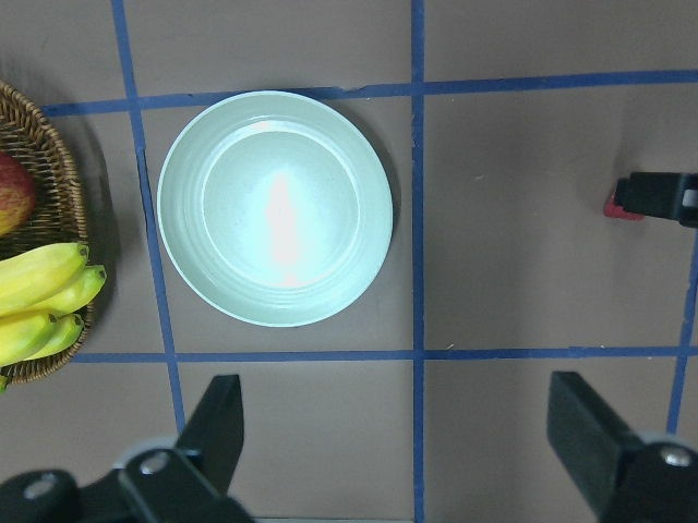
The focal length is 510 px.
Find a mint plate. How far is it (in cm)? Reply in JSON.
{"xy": [175, 218], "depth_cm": 43.5}
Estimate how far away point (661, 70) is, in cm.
39.6
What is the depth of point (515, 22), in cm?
39.3
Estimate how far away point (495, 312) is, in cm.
45.9
